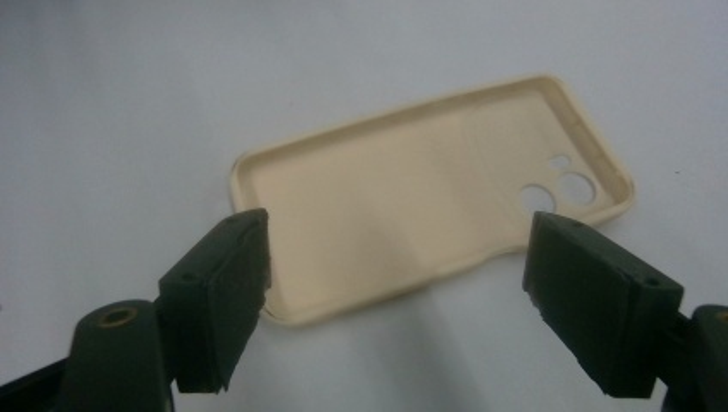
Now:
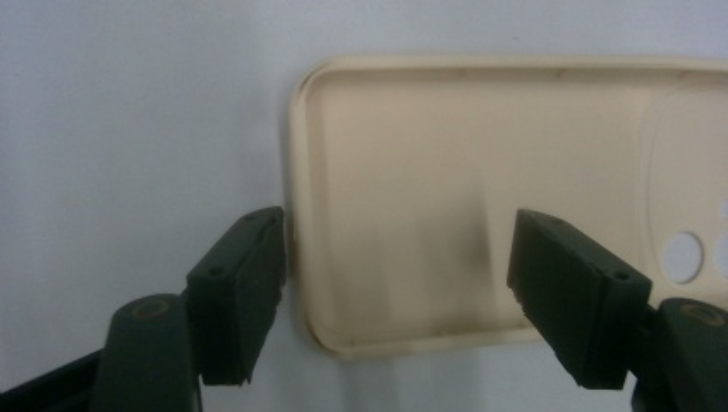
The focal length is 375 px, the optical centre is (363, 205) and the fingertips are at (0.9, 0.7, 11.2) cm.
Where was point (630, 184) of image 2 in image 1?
[472, 169]
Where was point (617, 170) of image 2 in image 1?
[458, 164]
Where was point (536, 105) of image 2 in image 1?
[387, 142]
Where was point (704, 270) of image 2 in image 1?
[559, 206]
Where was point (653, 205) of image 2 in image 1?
[494, 176]
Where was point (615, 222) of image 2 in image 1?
[472, 194]
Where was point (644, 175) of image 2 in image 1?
[479, 161]
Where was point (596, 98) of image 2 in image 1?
[425, 128]
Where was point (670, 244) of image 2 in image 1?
[522, 197]
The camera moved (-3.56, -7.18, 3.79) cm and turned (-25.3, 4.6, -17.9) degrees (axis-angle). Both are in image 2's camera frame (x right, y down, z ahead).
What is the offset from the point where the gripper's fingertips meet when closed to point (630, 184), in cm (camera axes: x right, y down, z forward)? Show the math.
Same point in image 1: (472, 169)
Lens distortion: small
With the camera's turn undone = (472, 169) rotated by (25.3, -4.6, 17.9) degrees = (486, 25)
Disparity in y = 25 - 184 = -159 px
Pixels from centre = 25 - 205 = -180 px
Depth = (focal length * move down - pixels from centre * move ahead) / disparity = (375 * (-7.18) - (-180) * 3.79) / (-159) = (-2692.5 - (-682.2)) / (-159) = -2010.3 / (-159) = 12.6 cm
Right of the camera = (x - centre x) * depth / focal length = (630 - 363) * 12.6 / 375 = 9.0 cm
Down from the camera = (y - centre y) * depth / focal length = (184 - 205) * 12.6 / 375 = -0.7 cm
From the fingertips = (right, down, depth) - fingertips = (9.0, -0.7, 12.6) - (0.9, 0.7, 11.2) = (8.1, -1.4, 1.4) cm
Between the fingers? no
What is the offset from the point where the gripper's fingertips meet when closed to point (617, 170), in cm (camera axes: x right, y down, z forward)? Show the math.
Same point in image 1: (458, 164)
Lens distortion: small
With the camera's turn undone = (458, 164) rotated by (25.3, -4.6, 17.9) degrees = (475, 14)
Disparity in y = 14 - 170 = -156 px
Pixels from centre = 14 - 205 = -191 px
Depth = (focal length * move down - pixels from centre * move ahead) / disparity = (375 * (-7.18) - (-191) * 3.79) / (-156) = (-2692.5 - (-723.89)) / (-156) = -1968.61 / (-156) = 12.6 cm
Right of the camera = (x - centre x) * depth / focal length = (617 - 363) * 12.6 / 375 = 8.5 cm
Down from the camera = (y - centre y) * depth / focal length = (170 - 205) * 12.6 / 375 = -1.2 cm
From the fingertips = (right, down, depth) - fingertips = (8.5, -1.2, 12.6) - (0.9, 0.7, 11.2) = (7.6, -1.9, 1.4) cm
Between the fingers? no
